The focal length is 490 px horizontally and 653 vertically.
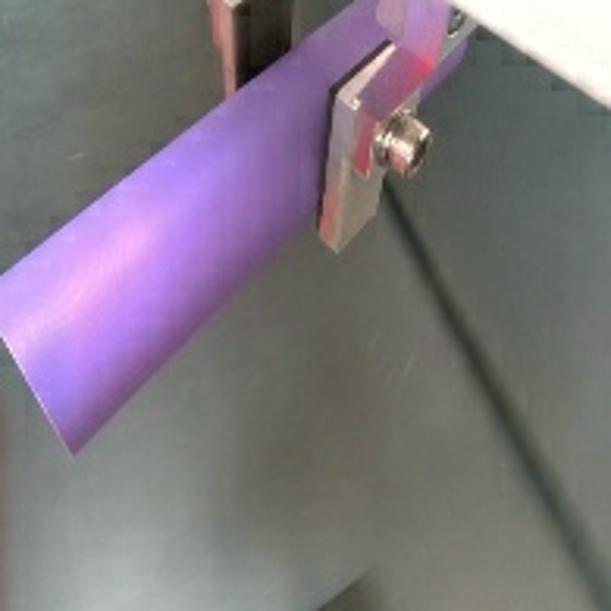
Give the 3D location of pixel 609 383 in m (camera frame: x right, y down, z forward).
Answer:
(0.161, 0.031, 0.275)

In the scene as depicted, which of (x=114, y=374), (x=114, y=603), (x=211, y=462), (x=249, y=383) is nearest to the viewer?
(x=114, y=374)

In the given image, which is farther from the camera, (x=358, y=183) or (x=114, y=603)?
(x=114, y=603)

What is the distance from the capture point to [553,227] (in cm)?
29.7

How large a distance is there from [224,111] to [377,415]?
0.673ft

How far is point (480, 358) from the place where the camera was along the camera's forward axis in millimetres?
322

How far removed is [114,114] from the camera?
30.5 centimetres

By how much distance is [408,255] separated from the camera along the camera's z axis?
350 mm

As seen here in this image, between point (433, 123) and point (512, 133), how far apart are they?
2.08 inches

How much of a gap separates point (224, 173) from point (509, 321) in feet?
0.775

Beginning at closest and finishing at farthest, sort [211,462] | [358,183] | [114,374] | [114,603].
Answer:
[114,374] → [358,183] → [114,603] → [211,462]

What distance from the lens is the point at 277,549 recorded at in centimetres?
26.9

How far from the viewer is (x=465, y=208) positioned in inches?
12.91

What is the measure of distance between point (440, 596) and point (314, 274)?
0.529 ft

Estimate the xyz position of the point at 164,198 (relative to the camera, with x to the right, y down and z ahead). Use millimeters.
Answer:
(-34, -19, 115)

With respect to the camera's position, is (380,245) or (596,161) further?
(380,245)

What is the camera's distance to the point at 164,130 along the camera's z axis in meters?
0.319

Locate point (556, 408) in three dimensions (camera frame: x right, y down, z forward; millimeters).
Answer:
(140, 43, 288)

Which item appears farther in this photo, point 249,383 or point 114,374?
point 249,383

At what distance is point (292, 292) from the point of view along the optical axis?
0.331 meters

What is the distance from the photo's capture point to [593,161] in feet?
0.940

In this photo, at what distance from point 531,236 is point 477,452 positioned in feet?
0.335
